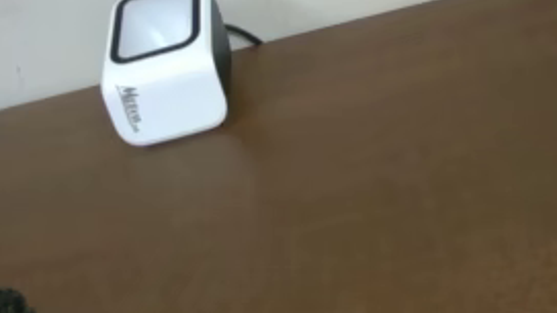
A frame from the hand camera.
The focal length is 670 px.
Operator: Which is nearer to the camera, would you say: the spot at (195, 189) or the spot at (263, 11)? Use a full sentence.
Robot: Of the two, the spot at (195, 189) and the spot at (263, 11), the one nearest the camera is the spot at (195, 189).
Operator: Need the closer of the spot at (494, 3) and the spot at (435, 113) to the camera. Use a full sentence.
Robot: Of the spot at (435, 113) and the spot at (494, 3), the one nearer the lens is the spot at (435, 113).
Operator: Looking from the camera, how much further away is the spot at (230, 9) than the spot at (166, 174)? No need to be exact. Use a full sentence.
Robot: The depth offset of the spot at (230, 9) relative to the spot at (166, 174) is 13 cm.
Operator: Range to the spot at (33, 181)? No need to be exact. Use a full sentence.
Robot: The distance between the lens and the spot at (33, 181) is 55 cm.
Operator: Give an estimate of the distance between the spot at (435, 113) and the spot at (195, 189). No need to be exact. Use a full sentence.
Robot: The real-world distance between the spot at (435, 113) and the spot at (195, 189) is approximately 17 cm.
